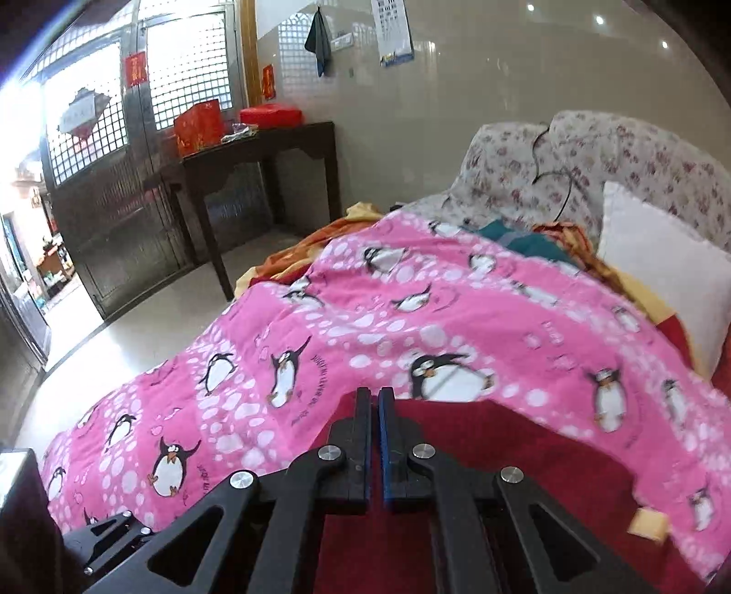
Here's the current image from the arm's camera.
How far from the camera would you say point (558, 430) is? About 131 millimetres from the camera.
If I drew a straight line from point (290, 216) to point (558, 430), how long would it be? That's roughly 2218 millimetres.
How far away does point (179, 427) sit from the point where this was shot? The camera is 188 millimetres from point (179, 427).
At what distance from the camera does point (290, 216) appear? It's roughly 2032 millimetres from the lens.
what's the real distance point (242, 138) to point (179, 427) Approximately 1341 millimetres.
Can you tell how far point (393, 417) is from the camera? That's 98 millimetres.
Looking at this photo, what's the depth of point (242, 138)? It's 1025 millimetres away.
Checking: how far is point (446, 480) from my camera right now? About 64 millimetres from the camera.
